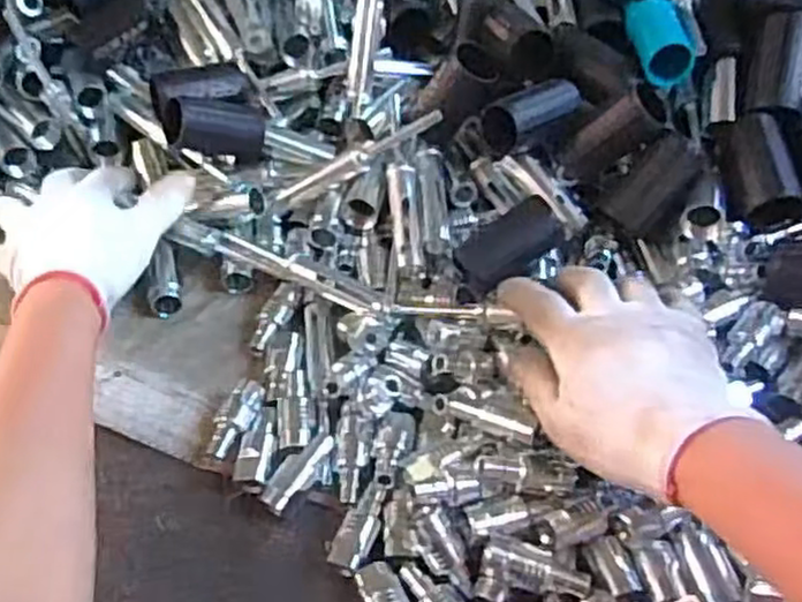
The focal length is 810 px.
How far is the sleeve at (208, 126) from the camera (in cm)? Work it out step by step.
Edge pixels: (162, 122), (266, 137)
Actual span ≈ 7.0 cm
Apparent span = √((266 - 162)² + (137 - 122)²) = 105 px
Distance = focal length · actual span / apparent span = 810 · 7.0 / 105 = 54.0 cm
